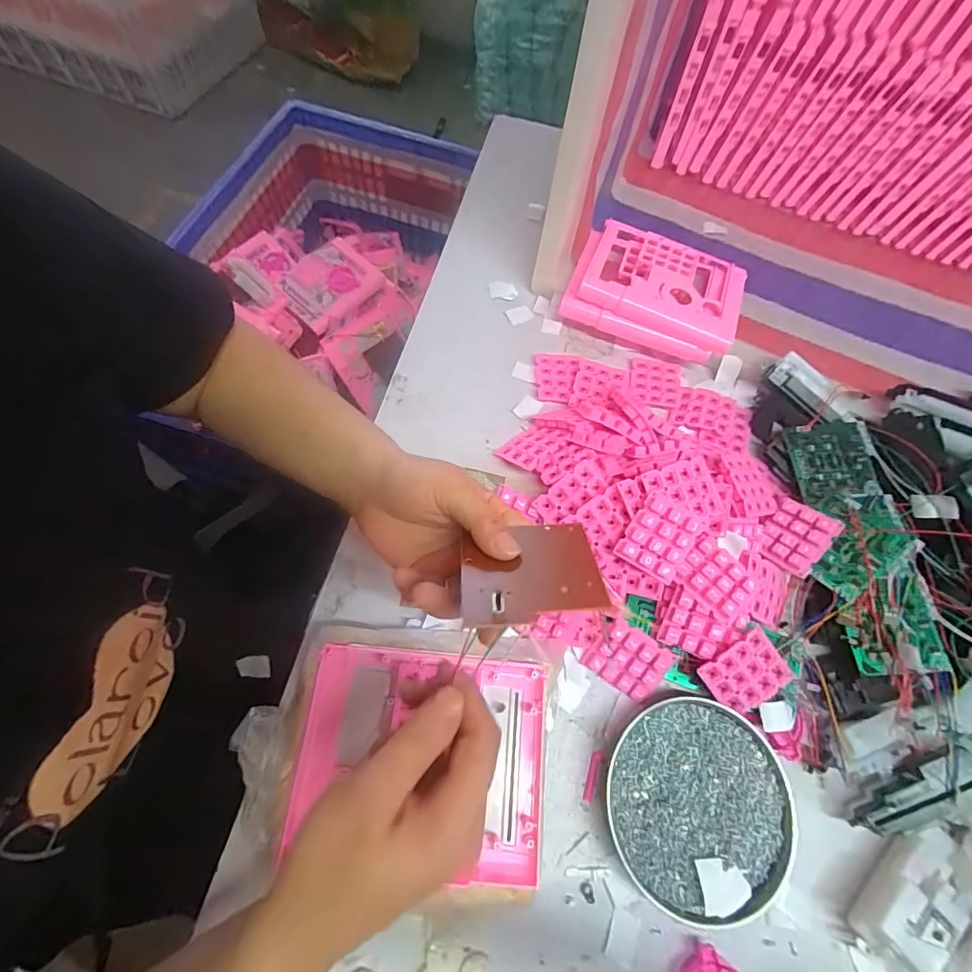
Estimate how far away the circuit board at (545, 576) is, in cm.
25.1
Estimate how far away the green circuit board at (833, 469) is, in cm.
43.0
